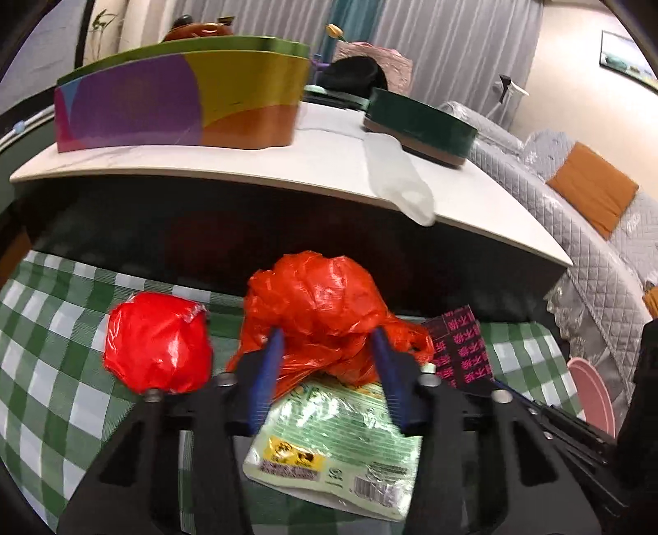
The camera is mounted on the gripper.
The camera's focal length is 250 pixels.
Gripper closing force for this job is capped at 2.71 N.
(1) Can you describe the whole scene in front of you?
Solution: My gripper is reaching over a green and white checked cloth holding red plastic bundles, a pale green packet and a dark item with pink writing. Behind it is a white-topped surface with a colourful container and a dark green one on it. Further back are grey curtains and a grey quilted sofa.
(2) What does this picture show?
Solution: It shows a robot gripper over a checked cloth with plastic-wrapped bundles and packets, in a room with a white-topped table and a quilted sofa.
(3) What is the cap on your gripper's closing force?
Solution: My closing force is capped at 2.71 N.
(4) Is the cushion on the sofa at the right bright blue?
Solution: No, the cushion on the sofa is orange-brown.
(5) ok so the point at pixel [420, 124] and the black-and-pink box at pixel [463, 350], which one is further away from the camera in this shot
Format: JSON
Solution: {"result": "point at pixel [420, 124]"}
